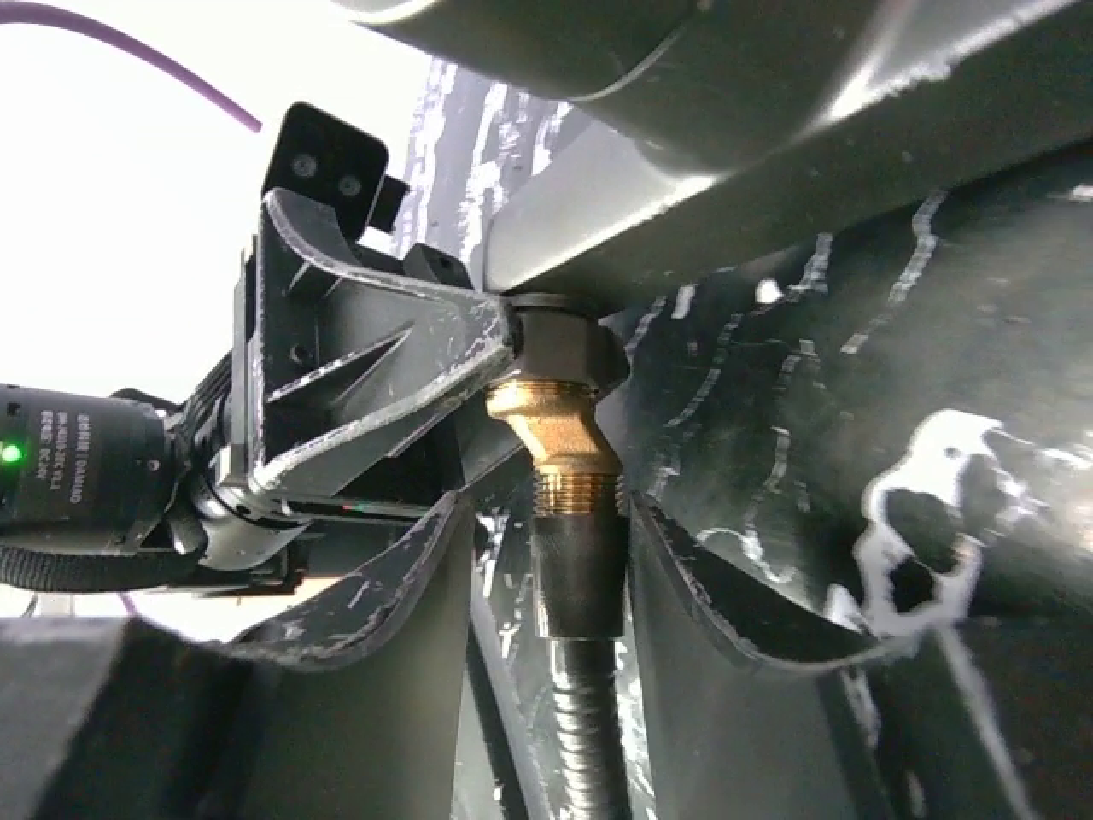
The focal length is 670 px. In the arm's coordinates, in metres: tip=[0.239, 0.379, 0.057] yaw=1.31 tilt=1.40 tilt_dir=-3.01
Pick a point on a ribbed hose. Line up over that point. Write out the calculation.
Ribbed hose: pixel (583, 665)
Where the gripper would land: (707, 513)
Gap right in the picture: about 0.013 m (measured parallel to the ground, though from here the point appears left of the landing spot)
Gap up in the picture: about -0.033 m
Picture right, in the arm's axes = (cos(yaw), sin(yaw)) = (cos(1.31), sin(1.31)) = (0.258, 0.966)
Picture up, in the arm's axes = (-sin(yaw), cos(yaw)) = (-0.966, 0.258)
Move = gap right * picture right + gap up * picture up = 0.013 * (0.258, 0.966) + (-0.033) * (-0.966, 0.258) = (0.035, 0.004) m
Goal = tip + move = (0.239, 0.379) + (0.035, 0.004) = (0.274, 0.383) m
Distance to move = sqrt(0.035^2 + 0.004^2) = 0.035 m
Lined up before moving (within 0.02 m)? 0.035 >= 0.02, so no
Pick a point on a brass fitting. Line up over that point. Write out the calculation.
Brass fitting: pixel (552, 414)
Where the gripper would land: (707, 513)
Gap right in the picture: about 0.011 m (measured parallel to the ground, though from here the point appears left of the landing spot)
Gap up in the picture: about 0.017 m
Picture right, in the arm's axes = (cos(yaw), sin(yaw)) = (cos(1.31), sin(1.31)) = (0.258, 0.966)
Picture up, in the arm's axes = (-sin(yaw), cos(yaw)) = (-0.966, 0.258)
Move = gap right * picture right + gap up * picture up = 0.011 * (0.258, 0.966) + 0.017 * (-0.966, 0.258) = (-0.014, 0.015) m
Goal = tip + move = (0.239, 0.379) + (-0.014, 0.015) = (0.225, 0.394) m
Distance to move = sqrt((-0.014)^2 + 0.015^2) = 0.021 m
Lined up before moving (within 0.02 m)? 0.021 >= 0.02, so no
